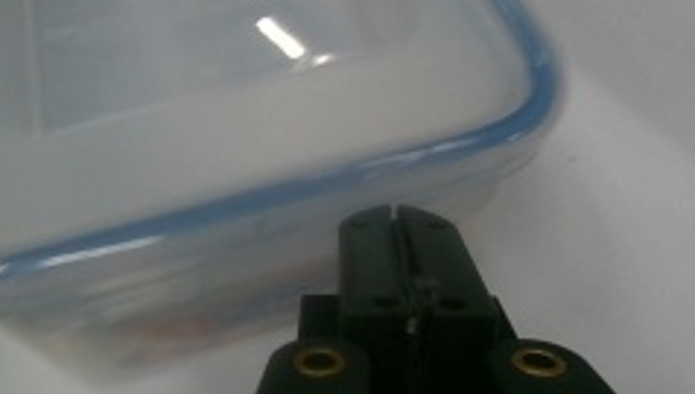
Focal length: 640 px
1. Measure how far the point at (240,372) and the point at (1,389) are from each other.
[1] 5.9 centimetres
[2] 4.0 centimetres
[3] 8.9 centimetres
[1] 5.9 centimetres
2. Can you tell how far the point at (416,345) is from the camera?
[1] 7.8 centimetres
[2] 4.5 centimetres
[1] 7.8 centimetres
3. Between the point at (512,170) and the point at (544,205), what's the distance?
1.3 centimetres
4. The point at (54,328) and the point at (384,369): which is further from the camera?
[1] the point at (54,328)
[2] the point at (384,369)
[1] the point at (54,328)
